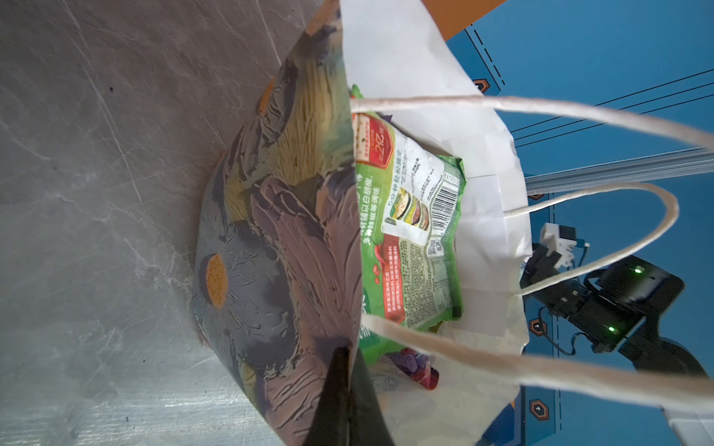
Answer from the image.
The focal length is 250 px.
Operator: Could you estimate how far the green snack packet at (410, 232) is from the camera (inches)?
Robot: 6.8 in
Operator: Could you estimate how far the surface at (111, 376) is from the camera (inches)?
Robot: 8.7 in
Operator: Could you estimate how far the surface at (57, 66) is from the camera (inches)?
Robot: 8.3 in
